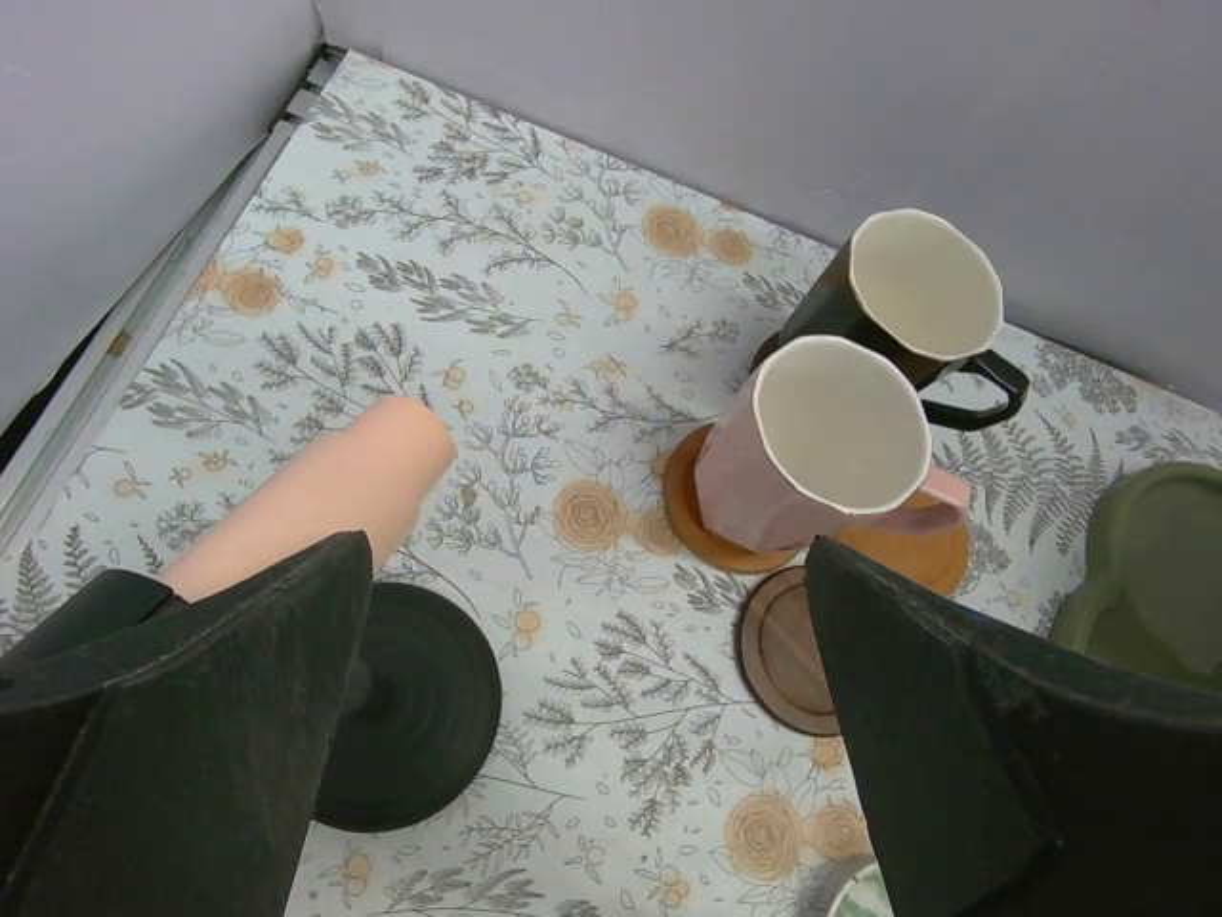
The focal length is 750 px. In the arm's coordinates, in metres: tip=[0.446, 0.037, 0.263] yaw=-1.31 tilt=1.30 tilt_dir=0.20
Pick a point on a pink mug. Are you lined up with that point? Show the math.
Pink mug: pixel (821, 447)
Going straight down, the gripper lands at: (483, 692)
Gap right in the picture ~ 0.145 m
Gap up in the picture ~ 0.108 m
Picture right, in the arm's axes = (cos(yaw), sin(yaw)) = (cos(-1.31), sin(-1.31)) = (0.258, -0.966)
Picture up, in the arm's axes = (-sin(yaw), cos(yaw)) = (0.966, 0.258)
Move = gap right * picture right + gap up * picture up = 0.145 * (0.258, -0.966) + 0.108 * (0.966, 0.258) = (0.142, -0.112) m
New position = tip + move = (0.446, 0.037) + (0.142, -0.112) = (0.588, -0.075) m
Length of the move = sqrt(0.142**2 + (-0.112)**2) = 0.181 m
Lined up (within 0.02 m)? 0.181 >= 0.02, so no
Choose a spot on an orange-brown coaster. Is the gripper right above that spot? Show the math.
Orange-brown coaster: pixel (718, 553)
Going straight down, the gripper lands at: (483, 692)
Gap right in the picture ~ 0.121 m
Gap up in the picture ~ 0.077 m
Picture right, in the arm's axes = (cos(yaw), sin(yaw)) = (cos(-1.31), sin(-1.31)) = (0.258, -0.966)
Picture up, in the arm's axes = (-sin(yaw), cos(yaw)) = (0.966, 0.258)
Move = gap right * picture right + gap up * picture up = 0.121 * (0.258, -0.966) + 0.077 * (0.966, 0.258) = (0.106, -0.097) m
New position = tip + move = (0.446, 0.037) + (0.106, -0.097) = (0.552, -0.060) m
Length of the move = sqrt(0.106**2 + (-0.097)**2) = 0.144 m
Lined up (within 0.02 m)? 0.144 >= 0.02, so no
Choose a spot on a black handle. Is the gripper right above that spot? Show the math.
Black handle: pixel (986, 363)
Going straight down, the gripper lands at: (483, 692)
Gap right in the picture ~ 0.222 m
Gap up in the picture ~ 0.149 m
Picture right, in the arm's axes = (cos(yaw), sin(yaw)) = (cos(-1.31), sin(-1.31)) = (0.258, -0.966)
Picture up, in the arm's axes = (-sin(yaw), cos(yaw)) = (0.966, 0.258)
Move = gap right * picture right + gap up * picture up = 0.222 * (0.258, -0.966) + 0.149 * (0.966, 0.258) = (0.201, -0.176) m
New position = tip + move = (0.446, 0.037) + (0.201, -0.176) = (0.647, -0.139) m
Length of the move = sqrt(0.201**2 + (-0.176)**2) = 0.267 m
Lined up (within 0.02 m)? 0.267 >= 0.02, so no
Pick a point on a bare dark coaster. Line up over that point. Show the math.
Bare dark coaster: pixel (778, 650)
Going straight down, the gripper lands at: (483, 692)
Gap right in the picture ~ 0.152 m
Gap up in the picture ~ 0.028 m
Picture right, in the arm's axes = (cos(yaw), sin(yaw)) = (cos(-1.31), sin(-1.31)) = (0.258, -0.966)
Picture up, in the arm's axes = (-sin(yaw), cos(yaw)) = (0.966, 0.258)
Move = gap right * picture right + gap up * picture up = 0.152 * (0.258, -0.966) + 0.028 * (0.966, 0.258) = (0.066, -0.140) m
New position = tip + move = (0.446, 0.037) + (0.066, -0.140) = (0.512, -0.103) m
Length of the move = sqrt(0.066**2 + (-0.140)**2) = 0.155 m
Already lined up (within 0.02 m)? 0.155 >= 0.02, so no
